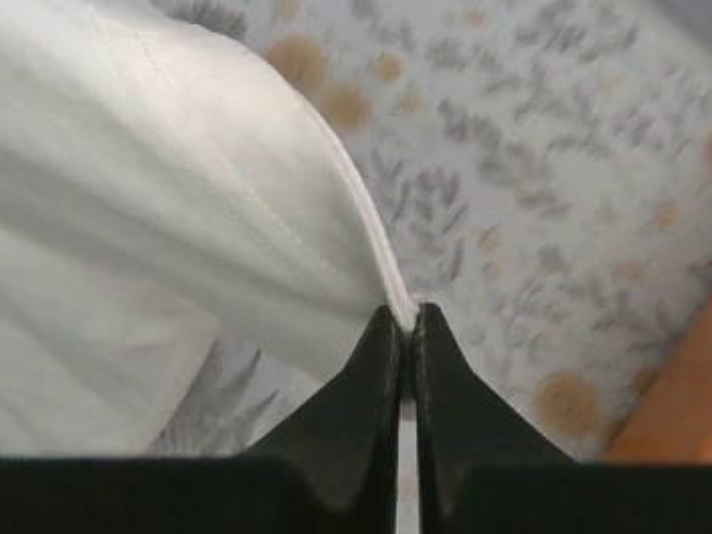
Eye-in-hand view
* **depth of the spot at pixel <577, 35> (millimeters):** 510
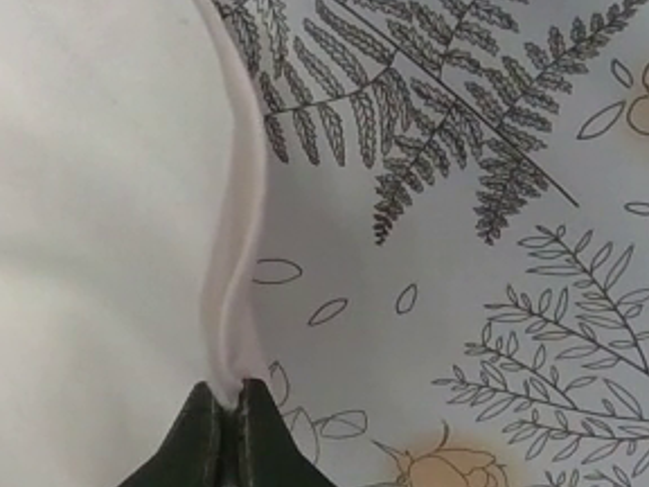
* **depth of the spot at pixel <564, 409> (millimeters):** 169
